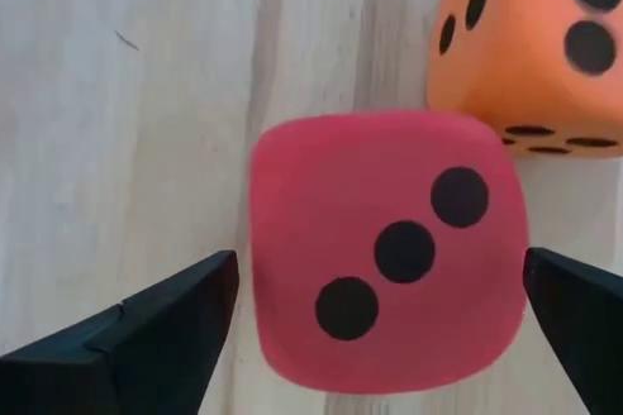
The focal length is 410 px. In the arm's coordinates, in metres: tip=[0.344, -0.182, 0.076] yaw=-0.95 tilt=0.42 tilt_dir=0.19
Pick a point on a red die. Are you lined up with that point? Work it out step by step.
Red die: pixel (386, 244)
Spot straight below the gripper: (377, 261)
Error right in the image ≈ 0.002 m
Error up in the image ≈ 0.005 m
Image right, in the arm's axes = (cos(yaw), sin(yaw)) = (cos(-0.95), sin(-0.95)) = (0.582, -0.813)
Image up, in the arm's axes = (-sin(yaw), cos(yaw)) = (0.813, 0.582)
Move = error right × image right + error up × image up = 0.002 × (0.582, -0.813) + 0.005 × (0.813, 0.582) = (0.005, 0.001) m
Goal = tip + move = (0.344, -0.182) + (0.005, 0.001) = (0.349, -0.181) m
Distance to move = √(0.005² + 0.001²) = 0.005 m
Lined up (within 0.02 m)? 0.005 < 0.02, so yes
